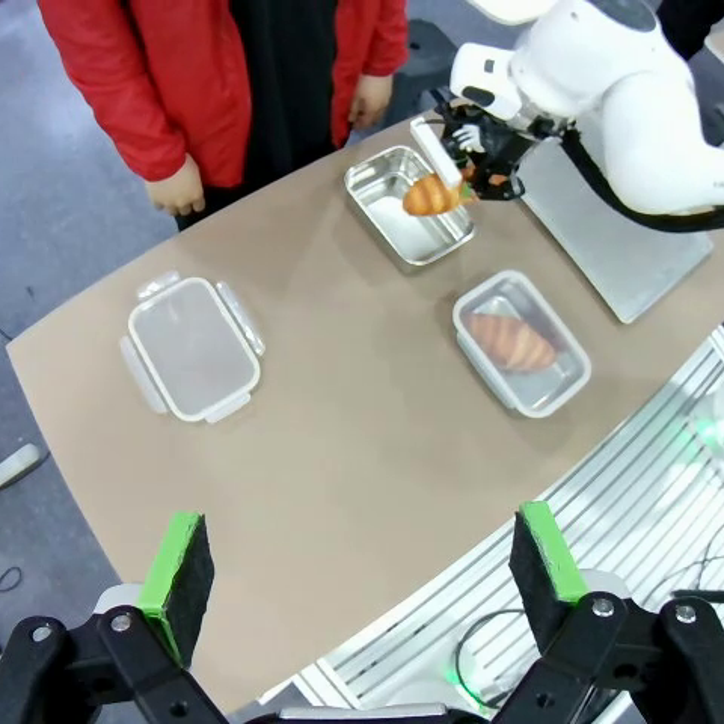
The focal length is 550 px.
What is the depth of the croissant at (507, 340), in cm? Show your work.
Physical size ≈ 11.9 cm
Edge pixels: (476, 314), (541, 369)
Size in the image = sqrt((541 - 476)^2 + (369 - 314)^2) = 85 px
Distance = focal length * physical size / size in the image = 550 * 11.9 / 85 = 77.0 cm
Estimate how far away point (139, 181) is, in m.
1.743
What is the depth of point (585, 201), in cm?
85.1
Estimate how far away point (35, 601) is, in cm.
133.0
